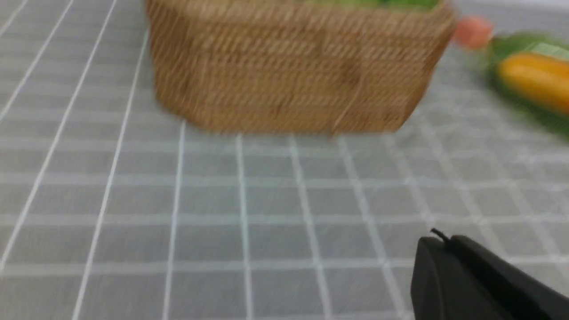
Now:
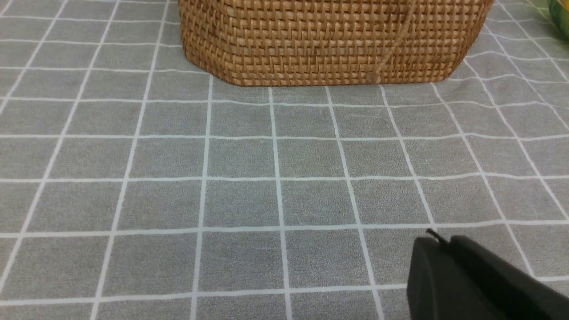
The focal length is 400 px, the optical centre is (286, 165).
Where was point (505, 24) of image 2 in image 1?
[449, 84]
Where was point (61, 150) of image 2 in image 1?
[39, 188]
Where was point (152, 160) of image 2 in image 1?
[126, 198]
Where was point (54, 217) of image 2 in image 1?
[28, 251]
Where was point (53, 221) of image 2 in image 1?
[27, 254]
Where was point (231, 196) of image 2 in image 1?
[200, 232]
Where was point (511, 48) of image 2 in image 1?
[455, 105]
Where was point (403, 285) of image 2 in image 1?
[357, 314]
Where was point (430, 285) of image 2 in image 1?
on the gripper
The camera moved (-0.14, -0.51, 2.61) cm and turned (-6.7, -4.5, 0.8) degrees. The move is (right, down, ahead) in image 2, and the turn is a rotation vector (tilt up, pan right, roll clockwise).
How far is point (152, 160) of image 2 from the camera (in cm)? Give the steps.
Match in image 1: (126, 198)
Lens distortion: small
Corrected for the turn = (126, 198) rotated by (6.7, 4.5, -0.8) degrees = (162, 153)
Shift in x = 162 - 152 = 10 px
Pixels from centre = 162 - 286 = -124 px
Depth = (focal length × move right - pixels from centre × move ahead) / shift = (400 × (-0.14) - (-124) × 2.61) / 10 = (-56 - (-323.64)) / 10 = 267.64 / 10 = 26.8 cm
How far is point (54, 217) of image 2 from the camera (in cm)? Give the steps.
Match in image 1: (28, 251)
Lens distortion: small
Corrected for the turn = (28, 251) rotated by (6.7, 4.5, -0.8) degrees = (75, 203)
Shift in x = 75 - 54 = 21 px
Pixels from centre = 75 - 286 = -211 px
Depth = (focal length × move right - pixels from centre × move ahead) / shift = (400 × (-0.14) - (-211) × 2.61) / 21 = (-56 - (-550.71)) / 21 = 494.71 / 21 = 23.6 cm
